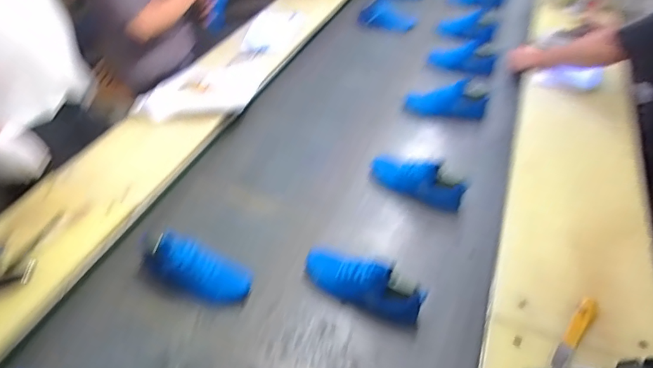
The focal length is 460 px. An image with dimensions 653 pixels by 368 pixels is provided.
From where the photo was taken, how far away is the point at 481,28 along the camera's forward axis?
1.941 m

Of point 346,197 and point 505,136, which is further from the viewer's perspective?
point 505,136

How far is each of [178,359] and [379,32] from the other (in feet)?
5.344

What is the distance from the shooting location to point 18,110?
3.442 feet

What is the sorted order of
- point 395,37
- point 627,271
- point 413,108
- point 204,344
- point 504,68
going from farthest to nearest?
point 395,37
point 504,68
point 413,108
point 627,271
point 204,344

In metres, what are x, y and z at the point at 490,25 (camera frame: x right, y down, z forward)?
(0.658, -0.641, 1.942)

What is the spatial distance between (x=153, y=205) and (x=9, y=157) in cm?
35.0

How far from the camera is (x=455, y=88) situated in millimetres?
1396

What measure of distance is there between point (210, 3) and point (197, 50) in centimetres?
17.6

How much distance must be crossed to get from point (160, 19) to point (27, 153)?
0.782 metres

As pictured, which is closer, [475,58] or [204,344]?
[204,344]

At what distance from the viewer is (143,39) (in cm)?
167.7

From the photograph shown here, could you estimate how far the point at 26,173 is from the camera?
1.044 metres

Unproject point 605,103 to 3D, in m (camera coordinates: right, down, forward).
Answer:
(0.849, -0.248, 1.498)

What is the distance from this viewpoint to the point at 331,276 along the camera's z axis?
3.005 ft

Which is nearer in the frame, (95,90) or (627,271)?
(627,271)

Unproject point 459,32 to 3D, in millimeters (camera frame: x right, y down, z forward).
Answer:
(540, -625, 1960)

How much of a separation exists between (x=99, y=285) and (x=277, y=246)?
396 mm

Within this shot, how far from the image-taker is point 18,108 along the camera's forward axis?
1.050 metres

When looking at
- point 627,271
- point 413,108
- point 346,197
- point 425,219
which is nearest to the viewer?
point 627,271

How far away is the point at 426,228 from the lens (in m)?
1.130

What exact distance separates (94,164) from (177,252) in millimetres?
431

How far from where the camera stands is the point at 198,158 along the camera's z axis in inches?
48.54
